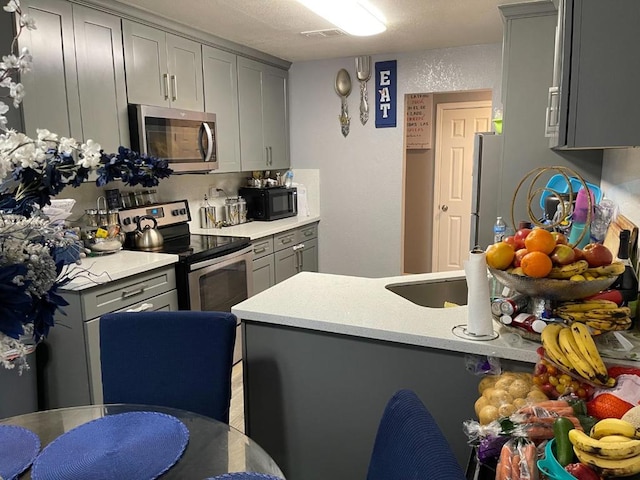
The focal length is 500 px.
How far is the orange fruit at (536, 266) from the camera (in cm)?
136.9
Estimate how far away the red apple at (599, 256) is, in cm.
142.5
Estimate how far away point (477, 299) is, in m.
1.501
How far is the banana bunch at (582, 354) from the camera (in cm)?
125.0
